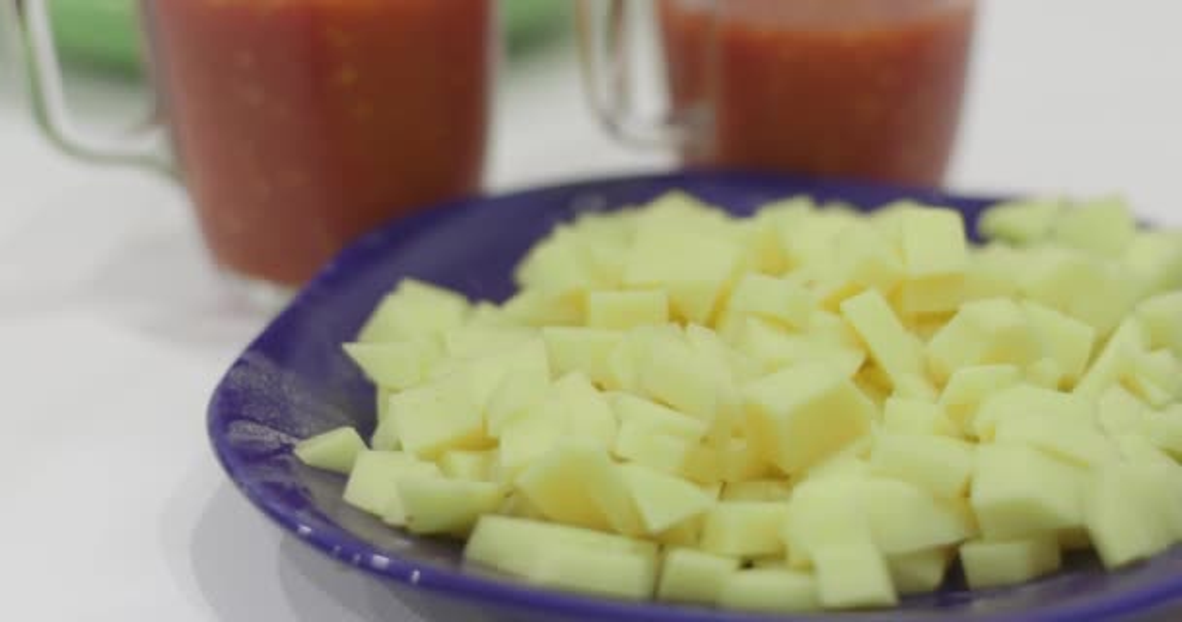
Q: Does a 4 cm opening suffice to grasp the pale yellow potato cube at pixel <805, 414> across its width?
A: yes
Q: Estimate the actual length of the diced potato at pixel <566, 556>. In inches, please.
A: about 1.1 in
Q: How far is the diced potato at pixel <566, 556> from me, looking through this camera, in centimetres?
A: about 31.6 cm
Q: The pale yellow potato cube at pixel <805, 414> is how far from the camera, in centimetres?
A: about 33.6 cm
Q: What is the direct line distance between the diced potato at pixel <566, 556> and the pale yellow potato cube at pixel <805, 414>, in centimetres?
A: about 4.7 cm
